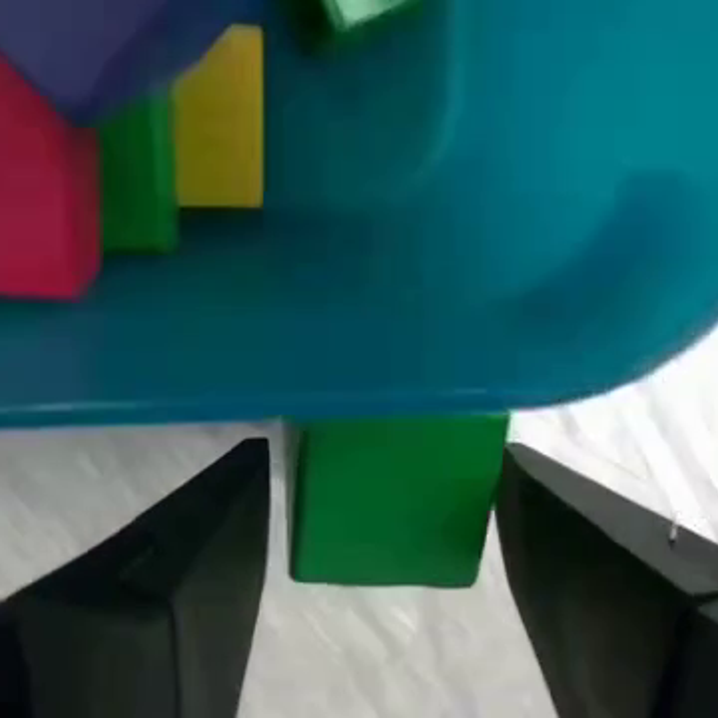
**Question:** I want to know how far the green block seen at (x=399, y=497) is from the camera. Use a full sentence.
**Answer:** From the viewpoint of this photo, the green block seen at (x=399, y=497) is 9.8 cm away.

